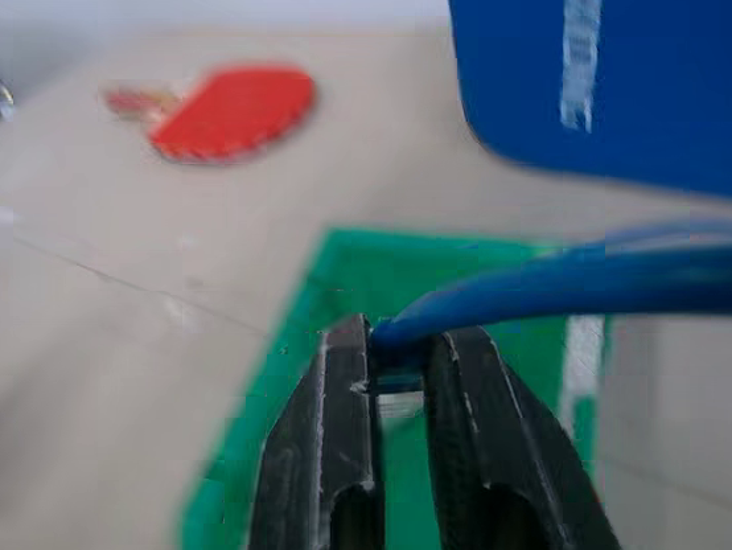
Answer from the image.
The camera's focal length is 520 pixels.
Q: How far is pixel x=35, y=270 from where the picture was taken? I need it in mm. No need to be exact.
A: 408 millimetres
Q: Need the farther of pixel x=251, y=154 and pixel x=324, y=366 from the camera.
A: Pixel x=251, y=154
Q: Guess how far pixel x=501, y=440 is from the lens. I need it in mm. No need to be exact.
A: 64 millimetres
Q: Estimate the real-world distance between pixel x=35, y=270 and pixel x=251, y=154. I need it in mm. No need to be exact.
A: 202 millimetres
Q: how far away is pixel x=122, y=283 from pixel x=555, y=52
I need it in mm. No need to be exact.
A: 320 millimetres
